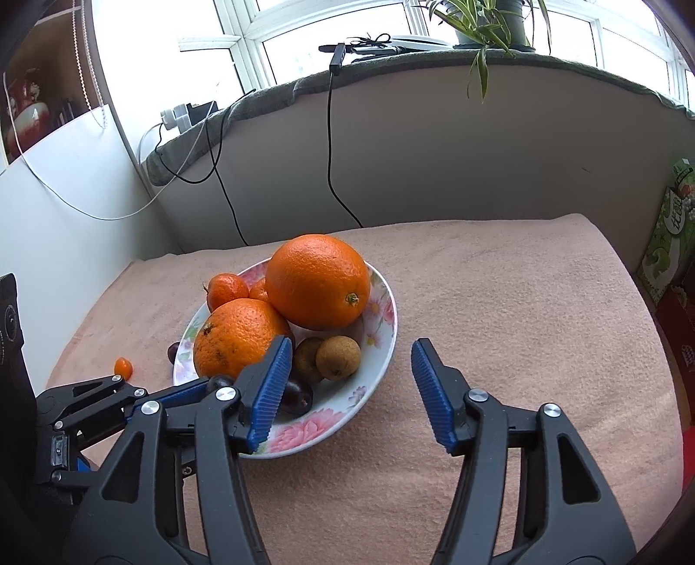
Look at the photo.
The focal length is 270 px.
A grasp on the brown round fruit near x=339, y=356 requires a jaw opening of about 26 mm.
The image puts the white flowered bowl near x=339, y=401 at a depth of 137 mm.
